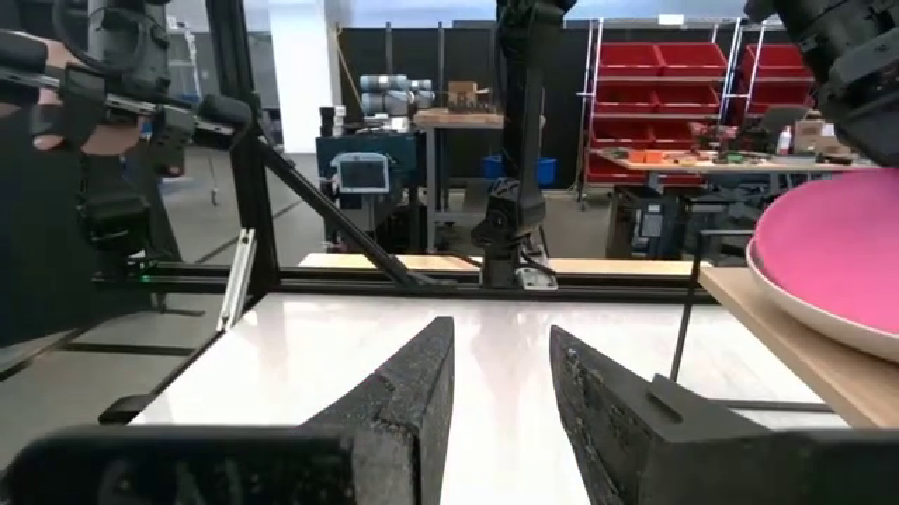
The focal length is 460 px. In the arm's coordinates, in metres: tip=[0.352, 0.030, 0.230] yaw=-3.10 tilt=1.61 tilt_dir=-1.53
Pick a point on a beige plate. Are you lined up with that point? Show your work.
Beige plate: pixel (873, 341)
Spot straight below the gripper: below the picture
Error right in the picture: about 0.217 m
Error up in the picture: about 0.119 m
Picture right, in the arm's axes = (cos(yaw), sin(yaw)) = (cos(-3.10), sin(-3.10)) = (-0.999, -0.042)
Picture up, in the arm's axes = (-sin(yaw), cos(yaw)) = (0.042, -0.999)
Move = error right * picture right + error up * picture up = 0.217 * (-0.999, -0.042) + 0.119 * (0.042, -0.999) = (-0.212, -0.128) m
New position = tip + move = (0.352, 0.030) + (-0.212, -0.128) = (0.140, -0.098) m
Distance to move = sqrt((-0.212)^2 + (-0.128)^2) = 0.248 m
Lined up (within 0.02 m)? 0.248 >= 0.02, so no
